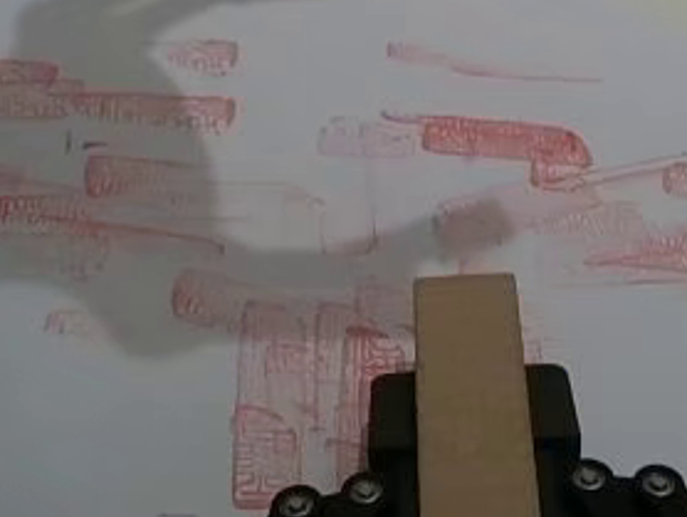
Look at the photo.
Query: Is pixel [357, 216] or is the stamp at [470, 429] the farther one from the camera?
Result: Pixel [357, 216]
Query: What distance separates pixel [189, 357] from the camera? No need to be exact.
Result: 185 mm
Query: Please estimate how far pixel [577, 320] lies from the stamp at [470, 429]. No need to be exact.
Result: 49 mm
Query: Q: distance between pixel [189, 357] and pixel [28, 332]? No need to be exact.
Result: 30 mm
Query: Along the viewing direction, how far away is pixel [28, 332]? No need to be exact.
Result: 189 mm
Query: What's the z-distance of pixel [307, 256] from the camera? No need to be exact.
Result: 195 mm
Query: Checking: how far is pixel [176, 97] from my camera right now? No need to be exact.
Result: 211 mm
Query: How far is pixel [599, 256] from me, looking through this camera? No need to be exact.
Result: 199 mm
